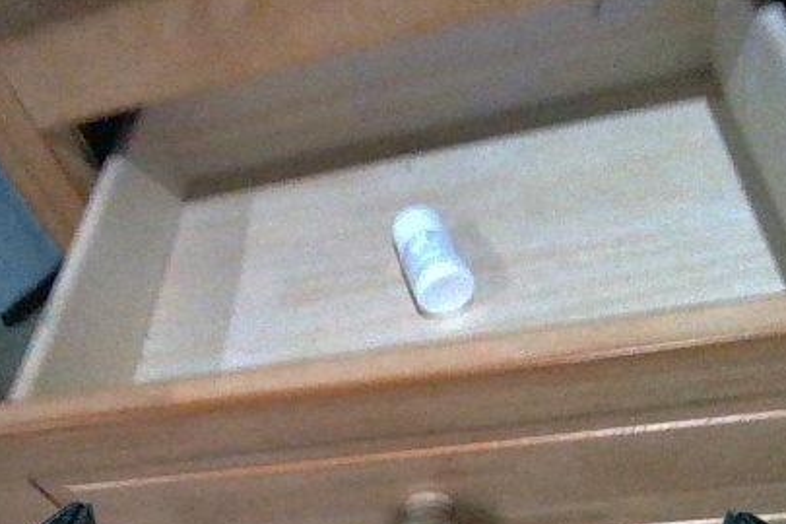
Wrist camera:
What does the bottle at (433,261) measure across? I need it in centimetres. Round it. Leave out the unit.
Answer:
3
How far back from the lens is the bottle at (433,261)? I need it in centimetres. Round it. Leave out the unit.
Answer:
38
